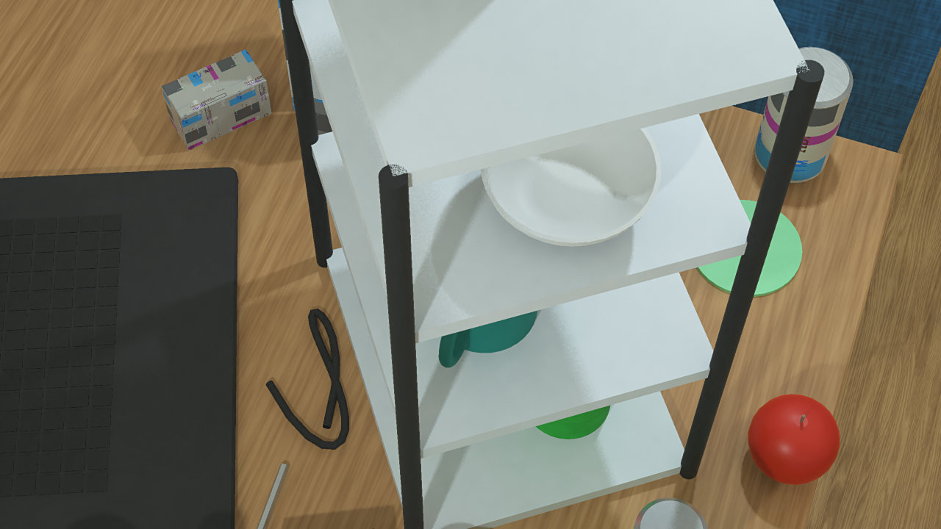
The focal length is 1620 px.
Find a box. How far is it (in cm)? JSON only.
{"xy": [217, 99], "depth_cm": 144.5}
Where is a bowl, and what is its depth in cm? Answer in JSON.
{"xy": [578, 189], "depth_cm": 102.6}
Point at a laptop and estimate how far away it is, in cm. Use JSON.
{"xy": [118, 350], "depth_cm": 135.9}
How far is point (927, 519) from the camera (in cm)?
213.1
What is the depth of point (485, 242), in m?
1.010
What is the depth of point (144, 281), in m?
1.394
